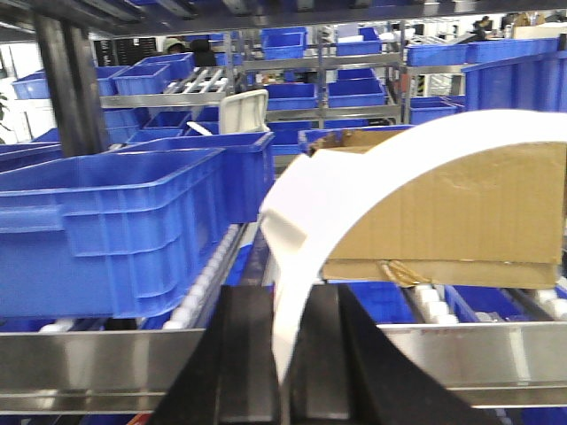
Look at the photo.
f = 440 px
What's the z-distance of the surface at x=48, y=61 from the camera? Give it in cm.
About 104.3 centimetres.
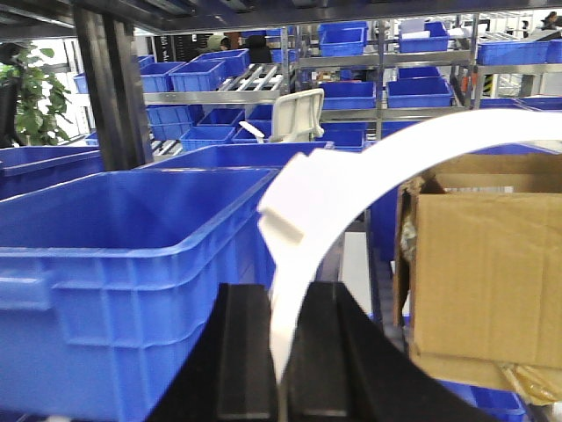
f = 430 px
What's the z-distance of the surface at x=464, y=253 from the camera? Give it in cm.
About 38.6 centimetres.
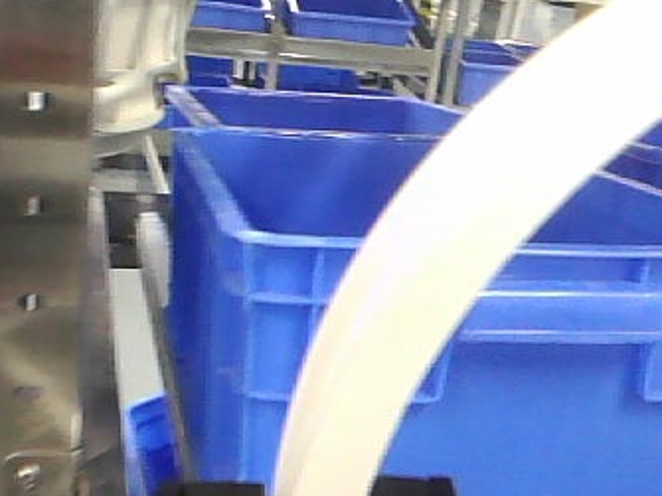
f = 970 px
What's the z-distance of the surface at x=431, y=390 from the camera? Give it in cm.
About 50.8 centimetres.
